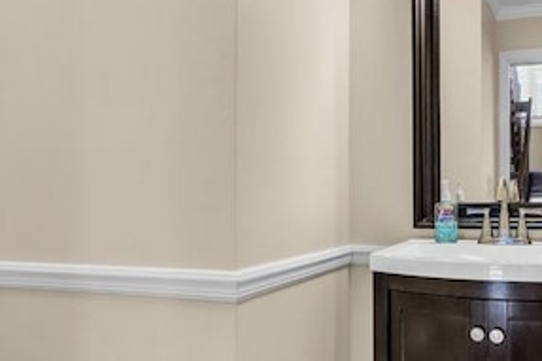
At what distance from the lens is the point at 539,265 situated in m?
1.22

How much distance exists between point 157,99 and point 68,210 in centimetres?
44

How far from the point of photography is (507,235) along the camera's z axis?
169 centimetres

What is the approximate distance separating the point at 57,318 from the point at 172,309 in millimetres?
410

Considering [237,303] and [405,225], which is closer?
[237,303]

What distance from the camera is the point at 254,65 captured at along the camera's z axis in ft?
4.84

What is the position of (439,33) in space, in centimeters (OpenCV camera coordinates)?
(61, -53, 189)

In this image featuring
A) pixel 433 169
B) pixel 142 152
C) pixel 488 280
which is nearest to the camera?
pixel 488 280

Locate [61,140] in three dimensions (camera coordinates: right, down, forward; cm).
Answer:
(-58, -11, 168)

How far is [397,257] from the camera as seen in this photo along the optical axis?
4.68 feet

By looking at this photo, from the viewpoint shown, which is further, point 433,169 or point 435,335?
point 433,169

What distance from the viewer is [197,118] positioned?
1448 millimetres

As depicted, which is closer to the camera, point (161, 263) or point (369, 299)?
point (161, 263)

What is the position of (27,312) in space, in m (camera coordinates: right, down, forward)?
(-0.70, 0.40, 1.74)

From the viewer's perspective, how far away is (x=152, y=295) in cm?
150

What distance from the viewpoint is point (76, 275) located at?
1623 millimetres

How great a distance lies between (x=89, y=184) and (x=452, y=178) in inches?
46.1

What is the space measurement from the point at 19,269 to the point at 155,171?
22.2 inches

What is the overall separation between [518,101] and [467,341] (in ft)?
2.93

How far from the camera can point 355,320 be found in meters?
2.01

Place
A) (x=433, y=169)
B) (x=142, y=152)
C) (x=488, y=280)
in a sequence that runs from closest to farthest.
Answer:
(x=488, y=280) → (x=142, y=152) → (x=433, y=169)

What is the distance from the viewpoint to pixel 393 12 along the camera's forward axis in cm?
197

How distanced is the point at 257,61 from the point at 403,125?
0.70 meters
